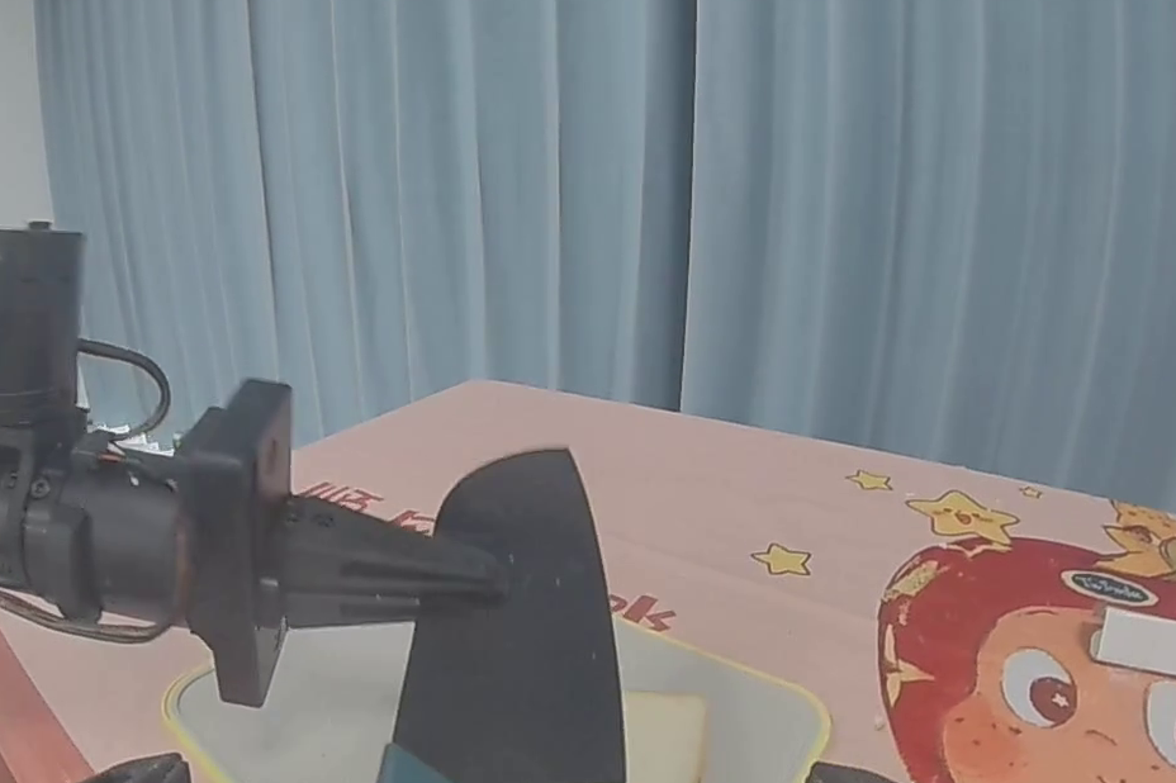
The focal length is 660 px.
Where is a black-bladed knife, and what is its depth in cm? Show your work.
Position in the image: (515, 613)
Edge pixels: (416, 631), (610, 613)
Size in the image = √((610 − 416)² + (631 − 613)²) = 195 px
Real size ≈ 6.1 cm
Depth = focal length × real size ÷ size in the image = 660 × 6.1 ÷ 195 = 20.6 cm
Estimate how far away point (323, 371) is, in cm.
178.1
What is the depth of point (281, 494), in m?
0.20
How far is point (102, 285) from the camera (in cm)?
241.4
